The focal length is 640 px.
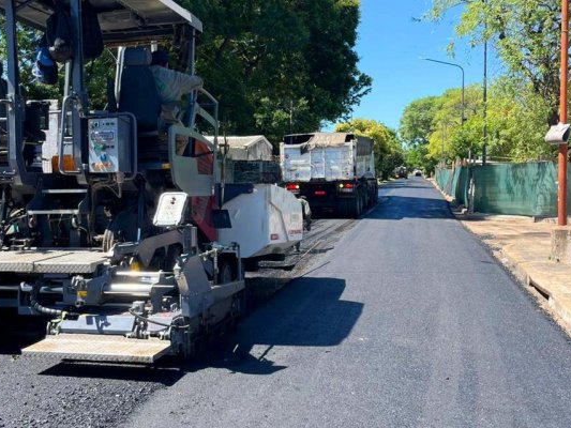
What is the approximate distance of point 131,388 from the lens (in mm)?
5201

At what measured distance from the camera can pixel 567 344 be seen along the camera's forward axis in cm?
667

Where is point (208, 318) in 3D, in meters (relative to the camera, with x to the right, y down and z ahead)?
(-0.73, 1.00, 6.10)

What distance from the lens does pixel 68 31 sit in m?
5.85

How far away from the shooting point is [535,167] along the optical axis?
2284 centimetres

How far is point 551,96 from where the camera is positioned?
2112 cm

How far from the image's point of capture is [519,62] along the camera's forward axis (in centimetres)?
2050

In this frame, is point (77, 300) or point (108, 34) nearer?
point (77, 300)

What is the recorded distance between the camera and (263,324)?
7.49 meters

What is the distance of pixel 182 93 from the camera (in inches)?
257

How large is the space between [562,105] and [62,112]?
32.5ft

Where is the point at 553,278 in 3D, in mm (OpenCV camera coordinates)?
(4143, 1003, 9889)

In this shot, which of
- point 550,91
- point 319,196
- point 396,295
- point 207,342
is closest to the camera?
point 207,342

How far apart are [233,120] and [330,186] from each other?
4.54m

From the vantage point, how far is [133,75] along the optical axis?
628 cm

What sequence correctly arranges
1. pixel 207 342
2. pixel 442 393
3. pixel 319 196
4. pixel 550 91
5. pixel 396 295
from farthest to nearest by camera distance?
1. pixel 319 196
2. pixel 550 91
3. pixel 396 295
4. pixel 207 342
5. pixel 442 393

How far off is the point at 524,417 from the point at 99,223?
418cm

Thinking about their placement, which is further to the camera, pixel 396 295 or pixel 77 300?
pixel 396 295

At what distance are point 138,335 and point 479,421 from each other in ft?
9.15

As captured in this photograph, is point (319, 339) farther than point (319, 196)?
No

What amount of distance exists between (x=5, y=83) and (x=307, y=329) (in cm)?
405

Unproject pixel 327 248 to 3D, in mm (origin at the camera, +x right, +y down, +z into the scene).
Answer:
(952, 793, 14590)

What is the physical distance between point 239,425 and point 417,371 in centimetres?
191
